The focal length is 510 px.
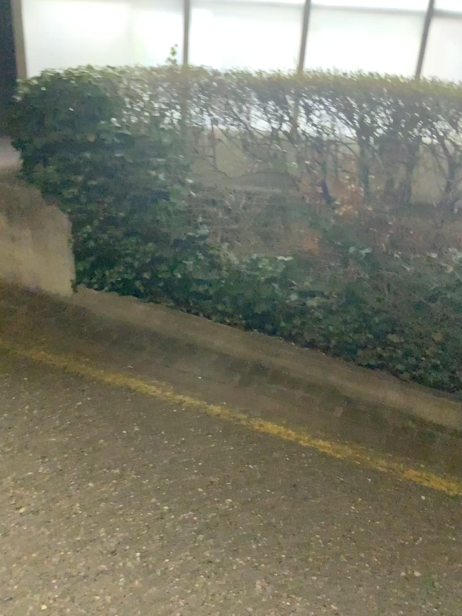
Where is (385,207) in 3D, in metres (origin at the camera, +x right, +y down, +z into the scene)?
(0.78, -0.47, 2.56)

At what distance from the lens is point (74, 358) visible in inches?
108

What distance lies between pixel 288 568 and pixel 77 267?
2356 mm

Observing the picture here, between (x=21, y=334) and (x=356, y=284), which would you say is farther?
(x=21, y=334)

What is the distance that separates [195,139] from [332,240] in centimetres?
90

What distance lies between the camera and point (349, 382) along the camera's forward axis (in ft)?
8.96

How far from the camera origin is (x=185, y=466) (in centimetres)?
208

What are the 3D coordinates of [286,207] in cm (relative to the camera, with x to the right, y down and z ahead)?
(29, -49, 264)

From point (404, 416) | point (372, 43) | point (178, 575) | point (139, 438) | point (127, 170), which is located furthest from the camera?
point (372, 43)

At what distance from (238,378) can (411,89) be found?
5.30 ft

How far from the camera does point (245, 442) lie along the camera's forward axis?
7.43 feet

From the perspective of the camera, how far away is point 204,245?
3041 millimetres

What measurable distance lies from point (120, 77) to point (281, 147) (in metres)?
0.99

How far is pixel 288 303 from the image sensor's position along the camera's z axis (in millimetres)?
2885

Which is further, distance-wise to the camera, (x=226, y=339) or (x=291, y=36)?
(x=291, y=36)

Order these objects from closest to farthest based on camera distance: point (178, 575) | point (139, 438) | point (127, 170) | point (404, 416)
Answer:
point (178, 575) → point (139, 438) → point (404, 416) → point (127, 170)

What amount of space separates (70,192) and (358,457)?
224 cm

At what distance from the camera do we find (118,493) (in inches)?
75.0

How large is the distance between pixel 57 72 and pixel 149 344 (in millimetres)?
1662

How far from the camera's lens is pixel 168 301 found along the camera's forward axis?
3223mm

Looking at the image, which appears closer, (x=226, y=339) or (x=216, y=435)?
(x=216, y=435)

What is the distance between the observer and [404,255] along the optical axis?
2.64 metres

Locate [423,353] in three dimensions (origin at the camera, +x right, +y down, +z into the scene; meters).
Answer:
(0.99, 0.27, 2.62)
